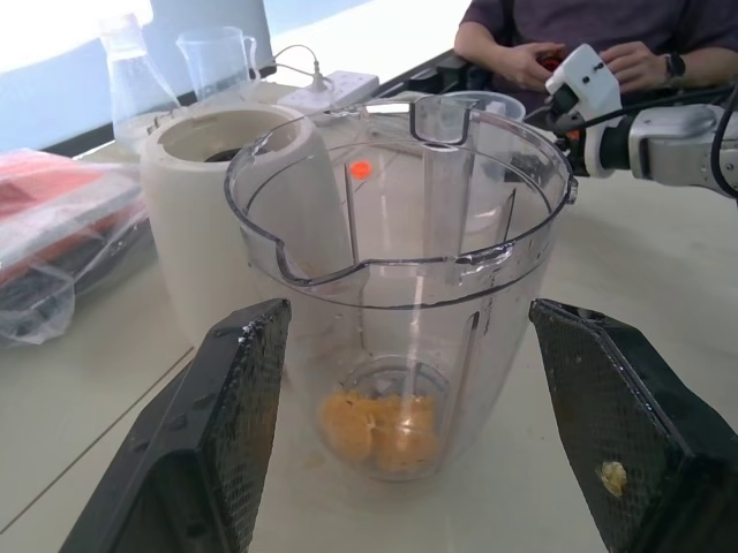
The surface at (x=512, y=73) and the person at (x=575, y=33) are 0.161 meters apart.
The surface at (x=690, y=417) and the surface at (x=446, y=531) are 0.213 meters apart.
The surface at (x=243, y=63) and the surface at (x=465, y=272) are 0.695 meters apart.
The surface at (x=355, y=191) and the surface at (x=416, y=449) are 0.138 meters apart.
